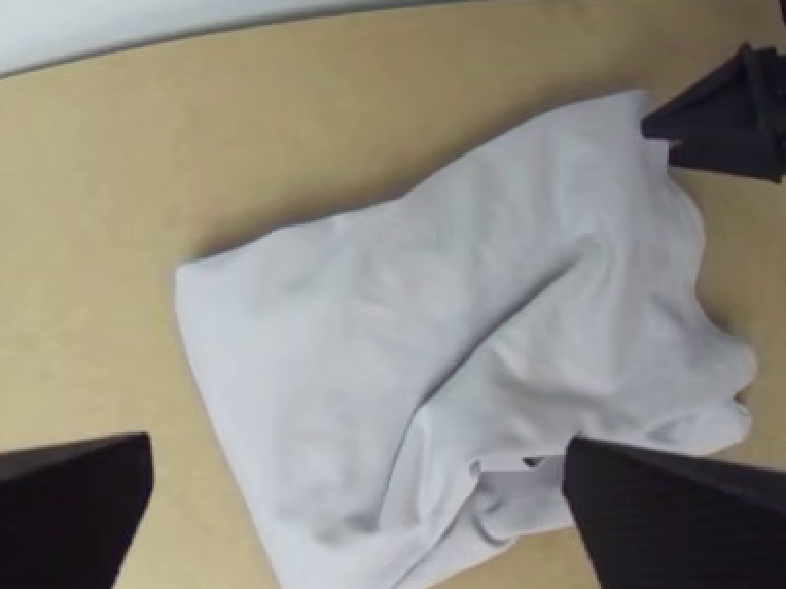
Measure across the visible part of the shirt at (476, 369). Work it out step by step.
Actual size ≈ 19.7 cm
Edges: (403, 194), (545, 532)
Size in pixels = sqrt((545 - 403)^2 + (532 - 194)^2) = 367 px
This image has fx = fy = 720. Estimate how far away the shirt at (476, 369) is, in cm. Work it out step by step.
Depth = focal length * actual size / size in pixels = 720 * 19.7 / 367 = 38.6 cm
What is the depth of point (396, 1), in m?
0.519
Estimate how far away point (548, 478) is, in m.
0.356
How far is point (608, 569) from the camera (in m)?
0.092
